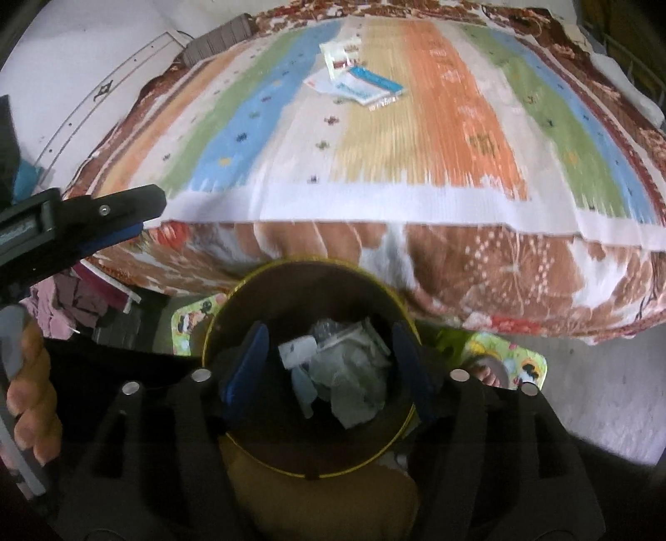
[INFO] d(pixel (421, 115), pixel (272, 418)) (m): 0.469
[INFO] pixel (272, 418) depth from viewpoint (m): 0.317
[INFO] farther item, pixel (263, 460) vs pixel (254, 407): pixel (254, 407)
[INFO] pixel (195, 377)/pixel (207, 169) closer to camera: pixel (195, 377)
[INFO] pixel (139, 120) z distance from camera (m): 0.627
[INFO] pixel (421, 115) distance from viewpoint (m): 0.280
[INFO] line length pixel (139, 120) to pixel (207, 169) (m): 0.710
